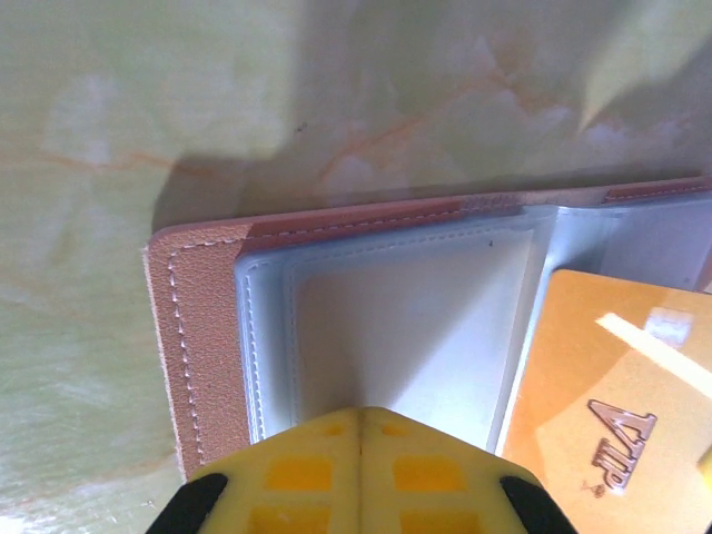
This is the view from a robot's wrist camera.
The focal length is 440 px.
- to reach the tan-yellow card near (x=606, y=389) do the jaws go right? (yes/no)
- yes
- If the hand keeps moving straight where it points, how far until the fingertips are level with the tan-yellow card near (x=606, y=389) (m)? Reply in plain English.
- About 0.015 metres, forward only.
